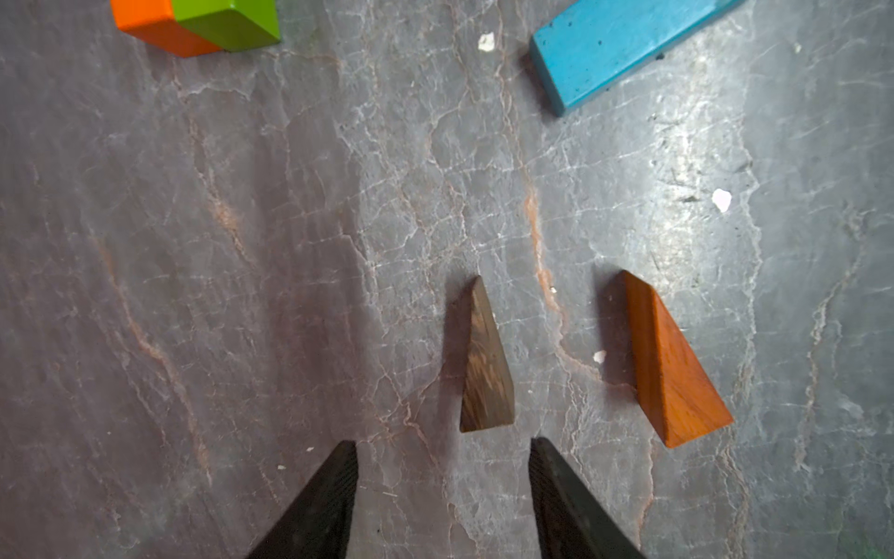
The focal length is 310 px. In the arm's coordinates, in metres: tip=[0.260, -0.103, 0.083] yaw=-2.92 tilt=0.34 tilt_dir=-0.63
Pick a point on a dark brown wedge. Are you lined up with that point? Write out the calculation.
Dark brown wedge: pixel (483, 368)
Spot straight below the gripper: (466, 378)
Offset right in the image ≈ 0.007 m
Offset up in the image ≈ 0.005 m
Image right, in the arm's axes = (cos(yaw), sin(yaw)) = (cos(-2.92), sin(-2.92)) = (-0.976, -0.220)
Image up, in the arm's axes = (-sin(yaw), cos(yaw)) = (0.220, -0.976)
Move = offset right × image right + offset up × image up = 0.007 × (-0.976, -0.220) + 0.005 × (0.220, -0.976) = (-0.006, -0.006) m
New position = tip + move = (0.260, -0.103) + (-0.006, -0.006) = (0.254, -0.109) m
Length of the move = √((-0.006)² + (-0.006)²) = 0.008 m
Lined up (within 0.02 m)? 0.008 < 0.02, so yes
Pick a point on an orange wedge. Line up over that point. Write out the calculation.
Orange wedge: pixel (672, 373)
Spot straight below the gripper: (466, 378)
Offset right in the image ≈ 0.078 m
Offset up in the image ≈ 0.010 m
Image right, in the arm's axes = (cos(yaw), sin(yaw)) = (cos(-2.92), sin(-2.92)) = (-0.976, -0.220)
Image up, in the arm's axes = (-sin(yaw), cos(yaw)) = (0.220, -0.976)
Move = offset right × image right + offset up × image up = 0.078 × (-0.976, -0.220) + 0.010 × (0.220, -0.976) = (-0.074, -0.027) m
New position = tip + move = (0.260, -0.103) + (-0.074, -0.027) = (0.186, -0.130) m
Length of the move = √((-0.074)² + (-0.027)²) = 0.079 m
Lined up already (within 0.02 m)? 0.079 ≥ 0.02, so no
